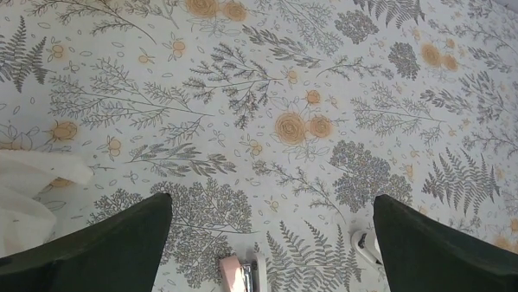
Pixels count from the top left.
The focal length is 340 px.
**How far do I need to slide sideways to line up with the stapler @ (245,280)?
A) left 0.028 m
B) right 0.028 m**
A) left 0.028 m

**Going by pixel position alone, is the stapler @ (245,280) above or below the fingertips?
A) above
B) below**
B) below

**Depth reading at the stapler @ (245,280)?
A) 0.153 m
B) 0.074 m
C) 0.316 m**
C) 0.316 m

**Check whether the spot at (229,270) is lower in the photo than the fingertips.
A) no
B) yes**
B) yes

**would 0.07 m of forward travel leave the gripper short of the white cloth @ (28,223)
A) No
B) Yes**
A) No

